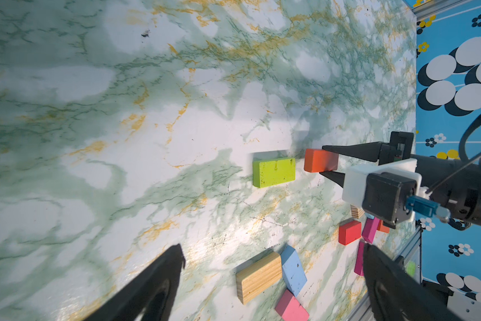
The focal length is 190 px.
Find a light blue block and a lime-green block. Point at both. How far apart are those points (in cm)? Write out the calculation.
Light blue block: at (294, 277), depth: about 26.8 cm
Lime-green block: at (275, 171), depth: about 23.8 cm
Gap across the image: about 14.7 cm
Depth gap = 26.8 - 23.8 = 3.0 cm
Straight-line distance = sqrt(gap across the image^2 + depth gap^2) = sqrt(14.7^2 + 3.0^2) = 15.0 cm
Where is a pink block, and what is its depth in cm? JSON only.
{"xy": [292, 312], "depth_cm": 26.6}
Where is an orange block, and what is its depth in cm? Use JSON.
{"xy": [320, 159], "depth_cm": 25.7}
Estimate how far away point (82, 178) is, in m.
0.140
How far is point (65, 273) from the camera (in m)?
0.136
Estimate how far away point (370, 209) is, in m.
0.149
